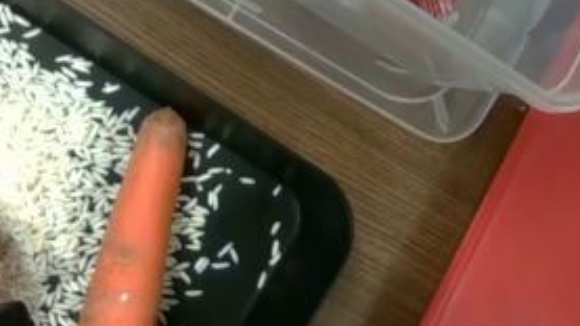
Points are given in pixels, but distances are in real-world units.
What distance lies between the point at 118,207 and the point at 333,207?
0.078 meters

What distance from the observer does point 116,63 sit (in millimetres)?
263

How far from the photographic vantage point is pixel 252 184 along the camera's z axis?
285 mm

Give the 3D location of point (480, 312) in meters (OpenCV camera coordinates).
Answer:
(0.088, 0.069, 0.312)

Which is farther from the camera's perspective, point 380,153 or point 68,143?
point 380,153

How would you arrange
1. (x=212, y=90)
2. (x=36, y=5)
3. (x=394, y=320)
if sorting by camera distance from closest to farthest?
(x=36, y=5)
(x=212, y=90)
(x=394, y=320)

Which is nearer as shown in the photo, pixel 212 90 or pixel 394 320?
pixel 212 90

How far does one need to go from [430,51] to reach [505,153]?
0.388 feet

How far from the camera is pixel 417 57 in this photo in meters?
0.247

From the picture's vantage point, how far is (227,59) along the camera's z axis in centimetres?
28.1

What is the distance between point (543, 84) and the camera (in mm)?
214

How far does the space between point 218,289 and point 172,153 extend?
61 millimetres

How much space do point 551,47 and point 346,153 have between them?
0.319 ft

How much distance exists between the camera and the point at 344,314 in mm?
300

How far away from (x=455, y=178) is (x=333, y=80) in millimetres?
74

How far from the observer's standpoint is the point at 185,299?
0.924 feet

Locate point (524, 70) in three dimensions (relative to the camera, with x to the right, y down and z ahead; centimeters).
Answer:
(10.0, -3.9, 27.8)

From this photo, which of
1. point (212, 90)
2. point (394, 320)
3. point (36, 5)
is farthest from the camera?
point (394, 320)

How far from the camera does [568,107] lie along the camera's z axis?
0.201 m

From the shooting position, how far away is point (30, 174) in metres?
0.265

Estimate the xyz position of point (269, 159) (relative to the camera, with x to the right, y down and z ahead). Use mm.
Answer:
(-7, -2, 273)

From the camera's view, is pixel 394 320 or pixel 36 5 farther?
pixel 394 320

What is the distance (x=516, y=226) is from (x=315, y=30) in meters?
0.132
